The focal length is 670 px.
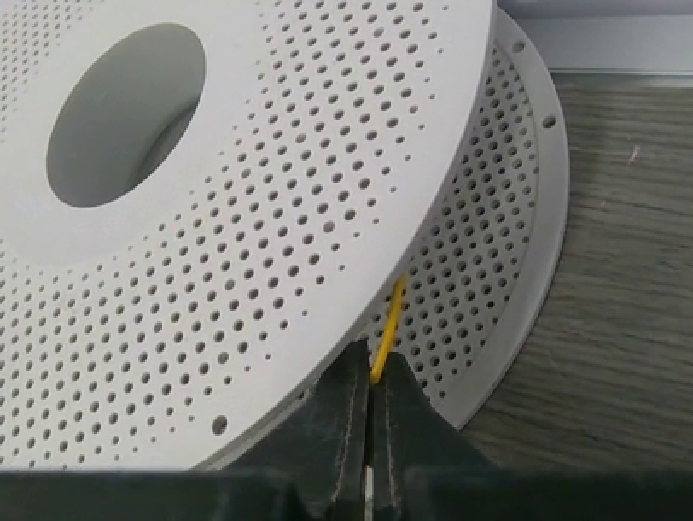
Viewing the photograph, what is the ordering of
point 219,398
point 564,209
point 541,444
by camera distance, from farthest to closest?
point 564,209, point 541,444, point 219,398

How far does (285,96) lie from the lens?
0.141m

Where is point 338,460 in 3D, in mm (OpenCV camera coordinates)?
(-1, 26, 85)

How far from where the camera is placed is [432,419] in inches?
3.99

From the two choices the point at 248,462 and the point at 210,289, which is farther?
the point at 210,289

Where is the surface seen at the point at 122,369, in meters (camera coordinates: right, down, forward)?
(-0.043, 0.021, 0.131)

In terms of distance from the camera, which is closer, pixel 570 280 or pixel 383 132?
pixel 383 132

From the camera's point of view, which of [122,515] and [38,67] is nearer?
[122,515]

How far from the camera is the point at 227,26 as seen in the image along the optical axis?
0.162m

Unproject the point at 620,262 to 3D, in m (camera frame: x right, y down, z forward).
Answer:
(0.068, 0.000, 0.161)

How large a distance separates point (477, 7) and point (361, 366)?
0.228ft

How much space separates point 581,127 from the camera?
7.15 inches

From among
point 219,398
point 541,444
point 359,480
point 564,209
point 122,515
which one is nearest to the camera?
point 122,515

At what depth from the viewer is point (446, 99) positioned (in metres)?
0.118

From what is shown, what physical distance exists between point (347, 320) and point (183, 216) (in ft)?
0.163

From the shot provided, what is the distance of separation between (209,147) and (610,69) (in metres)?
0.118

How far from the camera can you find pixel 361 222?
0.117m

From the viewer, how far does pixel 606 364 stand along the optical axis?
0.503ft

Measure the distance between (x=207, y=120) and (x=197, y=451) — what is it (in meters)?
0.074

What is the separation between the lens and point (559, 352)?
160 mm

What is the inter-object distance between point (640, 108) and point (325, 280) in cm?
11.1

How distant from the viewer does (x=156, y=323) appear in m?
0.131

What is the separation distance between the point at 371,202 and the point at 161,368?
0.050 meters
